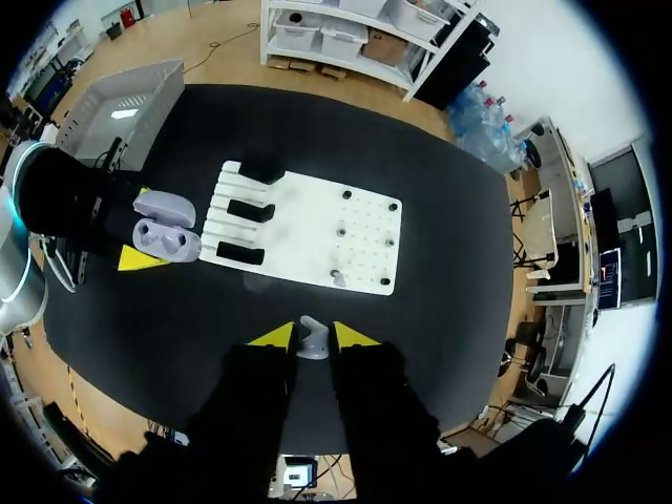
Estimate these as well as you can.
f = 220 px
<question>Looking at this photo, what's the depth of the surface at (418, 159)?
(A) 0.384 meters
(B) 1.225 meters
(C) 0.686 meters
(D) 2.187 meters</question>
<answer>(A) 0.384 meters</answer>
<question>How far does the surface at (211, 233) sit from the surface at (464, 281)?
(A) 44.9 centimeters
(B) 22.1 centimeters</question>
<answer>(A) 44.9 centimeters</answer>
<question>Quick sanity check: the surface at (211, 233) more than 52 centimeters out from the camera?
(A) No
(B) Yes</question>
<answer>(A) No</answer>
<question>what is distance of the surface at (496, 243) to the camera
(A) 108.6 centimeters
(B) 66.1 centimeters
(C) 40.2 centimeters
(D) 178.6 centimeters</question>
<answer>(C) 40.2 centimeters</answer>
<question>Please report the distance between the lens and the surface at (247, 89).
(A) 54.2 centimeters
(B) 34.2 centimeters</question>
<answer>(B) 34.2 centimeters</answer>
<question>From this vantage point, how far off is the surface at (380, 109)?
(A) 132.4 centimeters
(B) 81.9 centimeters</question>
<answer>(A) 132.4 centimeters</answer>
